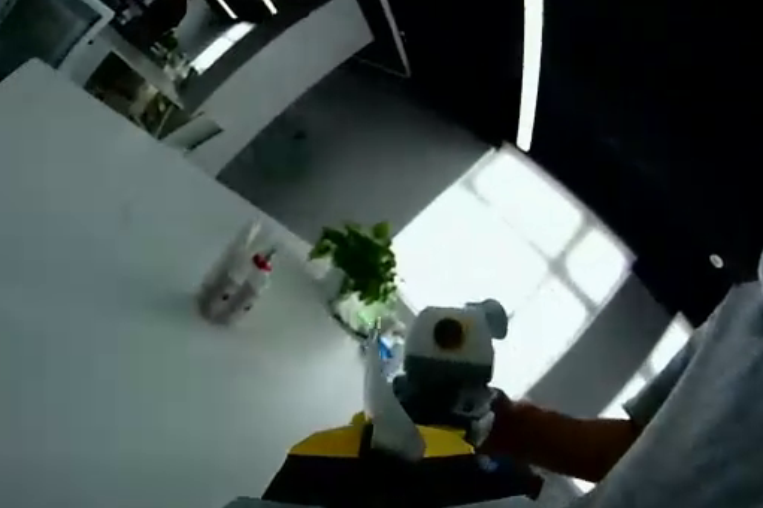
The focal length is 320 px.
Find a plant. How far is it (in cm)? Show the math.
Pixel: (359, 251)
Edges: (352, 224), (352, 292)
Apparent size = 292 - 224 = 68 px
Physical size: about 28.5 cm
Depth = focal length * physical size / apparent size = 320 * 28.5 / 68 = 134.1 cm
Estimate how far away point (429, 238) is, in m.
2.77
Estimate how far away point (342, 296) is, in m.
1.20
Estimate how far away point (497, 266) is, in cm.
258.4
